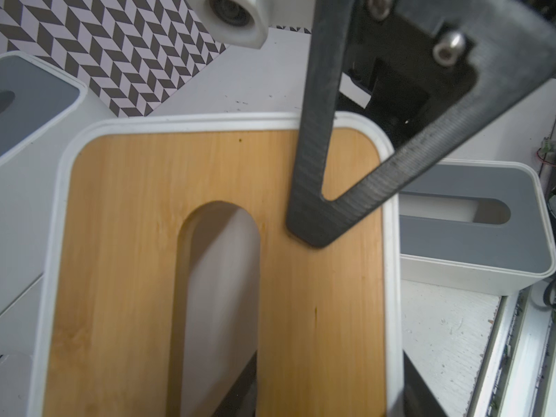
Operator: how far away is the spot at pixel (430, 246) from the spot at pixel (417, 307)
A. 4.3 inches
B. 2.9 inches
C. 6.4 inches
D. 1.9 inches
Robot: B.
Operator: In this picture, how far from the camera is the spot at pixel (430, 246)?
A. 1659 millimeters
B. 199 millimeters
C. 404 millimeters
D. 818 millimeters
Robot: B.
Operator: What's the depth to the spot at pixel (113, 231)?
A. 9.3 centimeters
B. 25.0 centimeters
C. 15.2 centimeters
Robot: A.
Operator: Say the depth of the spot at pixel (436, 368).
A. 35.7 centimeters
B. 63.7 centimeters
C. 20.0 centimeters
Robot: C.
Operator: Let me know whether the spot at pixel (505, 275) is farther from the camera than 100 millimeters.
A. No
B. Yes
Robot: B.
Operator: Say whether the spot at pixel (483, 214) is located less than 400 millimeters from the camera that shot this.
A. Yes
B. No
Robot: A.
